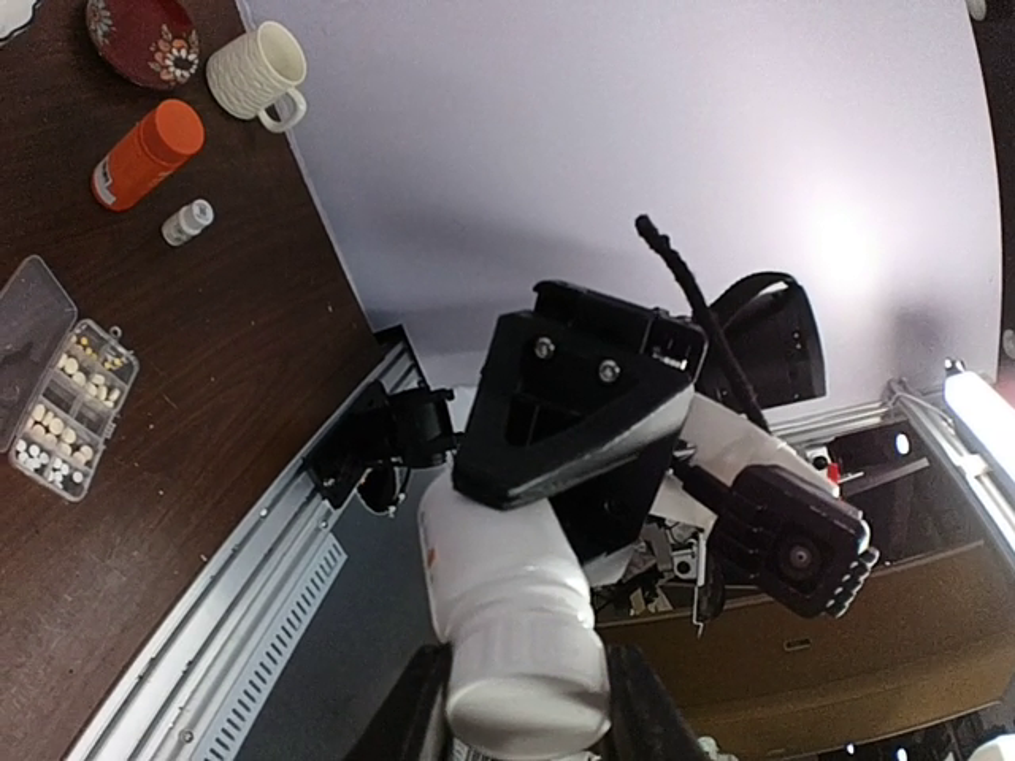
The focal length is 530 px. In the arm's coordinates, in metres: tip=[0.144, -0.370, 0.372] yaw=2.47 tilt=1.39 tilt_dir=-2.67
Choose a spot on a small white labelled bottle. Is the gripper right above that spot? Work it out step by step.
Small white labelled bottle: pixel (505, 579)
Where the gripper would land: (6, 622)
Gap right in the image ≈ -0.012 m, ignoring height (the point only appears right of the landing spot because of the viewpoint)
Gap up in the image ≈ 0.016 m
Image right, in the arm's axes = (cos(yaw), sin(yaw)) = (cos(2.47), sin(2.47)) = (-0.783, 0.622)
Image up, in the arm's axes = (-sin(yaw), cos(yaw)) = (-0.622, -0.783)
Move = gap right * image right + gap up * image up = -0.012 * (-0.783, 0.622) + 0.016 * (-0.622, -0.783) = (-0.001, -0.020) m
Goal = tip + move = (0.144, -0.370) + (-0.001, -0.020) = (0.143, -0.390) m
Length of the move = sqrt((-0.001)^2 + (-0.020)^2) = 0.02002 m
Lined up (within 0.02 m)? 0.02002 >= 0.02, so no
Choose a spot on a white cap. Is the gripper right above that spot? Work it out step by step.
White cap: pixel (530, 680)
Where the gripper would land: (6, 622)
Gap right in the image ≈ -0.020 m, ignoring height (the point only appears right of the landing spot because of the viewpoint)
Gap up in the image ≈ -0.004 m
Image right, in the arm's axes = (cos(yaw), sin(yaw)) = (cos(2.47), sin(2.47)) = (-0.783, 0.622)
Image up, in the arm's axes = (-sin(yaw), cos(yaw)) = (-0.622, -0.783)
Move = gap right * image right + gap up * image up = -0.020 * (-0.783, 0.622) + (-0.004) * (-0.622, -0.783) = (0.018, -0.009) m
Goal = tip + move = (0.144, -0.370) + (0.018, -0.009) = (0.162, -0.379) m
Length of the move = sqrt(0.018^2 + (-0.009)^2) = 0.02012 m
Lined up (within 0.02 m)? 0.02012 >= 0.02, so no
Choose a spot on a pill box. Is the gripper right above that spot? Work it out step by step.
Pill box: pixel (57, 360)
Where the gripper would land: (6, 622)
Gap right in the image ≈ -0.049 m, ignoring height (the point only appears right of the landing spot because of the viewpoint)
Gap up in the image ≈ 0.179 m
Image right, in the arm's axes = (cos(yaw), sin(yaw)) = (cos(2.47), sin(2.47)) = (-0.783, 0.622)
Image up, in the arm's axes = (-sin(yaw), cos(yaw)) = (-0.622, -0.783)
Move = gap right * image right + gap up * image up = -0.049 * (-0.783, 0.622) + 0.179 * (-0.622, -0.783) = (-0.073, -0.171) m
Goal = tip + move = (0.144, -0.370) + (-0.073, -0.171) = (0.071, -0.541) m
Length of the move = sqrt((-0.073)^2 + (-0.171)^2) = 0.186 m
Lined up (within 0.02 m)? 0.186 >= 0.02, so no
